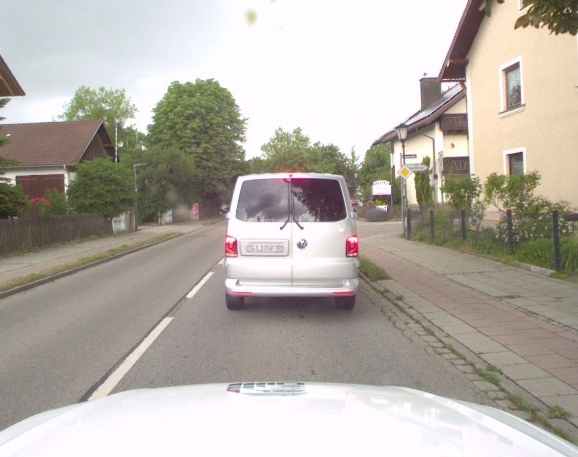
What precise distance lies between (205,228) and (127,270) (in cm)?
1918

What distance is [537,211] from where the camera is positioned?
1127cm

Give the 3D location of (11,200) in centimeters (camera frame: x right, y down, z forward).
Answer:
(-899, -92, 1471)

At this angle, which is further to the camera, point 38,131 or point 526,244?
point 38,131

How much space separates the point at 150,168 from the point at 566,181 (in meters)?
25.8

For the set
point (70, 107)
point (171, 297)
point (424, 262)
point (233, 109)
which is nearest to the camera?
point (171, 297)

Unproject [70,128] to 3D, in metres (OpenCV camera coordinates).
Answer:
(-18.93, -8.51, 39.18)

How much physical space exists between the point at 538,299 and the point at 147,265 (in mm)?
8775

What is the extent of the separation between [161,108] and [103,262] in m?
37.7

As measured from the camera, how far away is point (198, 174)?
43512 mm

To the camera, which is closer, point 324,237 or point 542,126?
point 324,237

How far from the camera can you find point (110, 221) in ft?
73.5

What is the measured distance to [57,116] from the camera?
44.7 metres

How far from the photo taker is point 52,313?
6.62 m

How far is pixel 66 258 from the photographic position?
1312 cm

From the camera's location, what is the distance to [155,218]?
34.0 metres

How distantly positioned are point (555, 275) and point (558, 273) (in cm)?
15

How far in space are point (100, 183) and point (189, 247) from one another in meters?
7.23

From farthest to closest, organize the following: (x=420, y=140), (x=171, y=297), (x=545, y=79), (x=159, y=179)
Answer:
(x=420, y=140)
(x=159, y=179)
(x=545, y=79)
(x=171, y=297)

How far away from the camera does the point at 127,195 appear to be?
2251 cm

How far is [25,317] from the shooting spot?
21.2 feet

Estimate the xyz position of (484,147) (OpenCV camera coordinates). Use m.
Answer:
(6.96, -2.94, 17.54)

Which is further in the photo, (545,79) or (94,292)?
(545,79)
